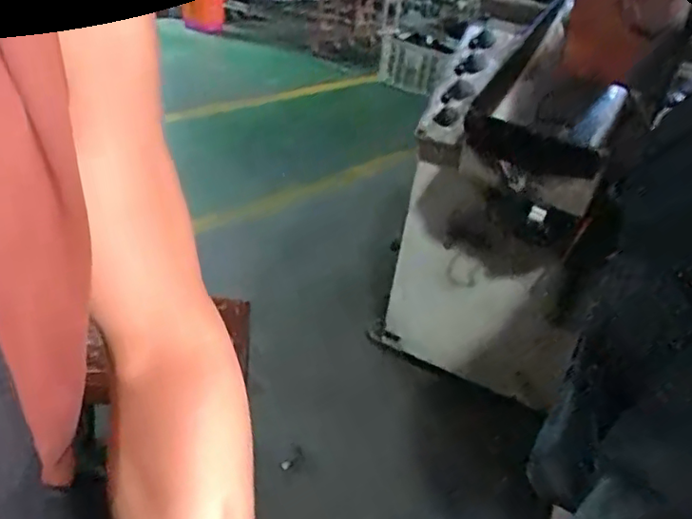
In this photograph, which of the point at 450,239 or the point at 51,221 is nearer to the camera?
the point at 51,221

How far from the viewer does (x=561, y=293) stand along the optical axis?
1.130 metres

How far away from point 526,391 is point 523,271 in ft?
0.949

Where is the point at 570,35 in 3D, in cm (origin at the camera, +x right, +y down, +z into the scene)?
(40.6, -40.4, 108.2)

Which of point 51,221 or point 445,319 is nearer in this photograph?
point 51,221

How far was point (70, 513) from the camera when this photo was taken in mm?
380

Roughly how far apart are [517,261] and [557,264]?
9.9 centimetres

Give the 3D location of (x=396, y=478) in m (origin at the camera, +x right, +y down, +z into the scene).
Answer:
(0.128, 0.553, 1.514)

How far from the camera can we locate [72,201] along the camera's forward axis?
26.1 centimetres

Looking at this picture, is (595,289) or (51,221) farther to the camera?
(595,289)

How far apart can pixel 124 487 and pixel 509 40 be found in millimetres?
1138

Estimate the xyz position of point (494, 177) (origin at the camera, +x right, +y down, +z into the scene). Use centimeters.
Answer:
(27.9, -15.4, 112.6)

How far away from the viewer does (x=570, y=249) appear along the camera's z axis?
105.1 cm

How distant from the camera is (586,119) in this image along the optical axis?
3.486 ft

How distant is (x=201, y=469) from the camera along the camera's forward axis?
32.4 cm

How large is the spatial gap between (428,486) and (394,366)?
1.024 feet

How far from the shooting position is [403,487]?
1483mm

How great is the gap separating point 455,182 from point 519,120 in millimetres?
183

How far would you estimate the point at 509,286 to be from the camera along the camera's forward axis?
1.304m

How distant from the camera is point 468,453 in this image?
1.385m

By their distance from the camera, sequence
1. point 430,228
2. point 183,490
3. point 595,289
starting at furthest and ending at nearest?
point 430,228 > point 595,289 > point 183,490

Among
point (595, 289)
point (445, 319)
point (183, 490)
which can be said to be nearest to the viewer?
point (183, 490)

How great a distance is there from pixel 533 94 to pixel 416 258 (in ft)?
1.520
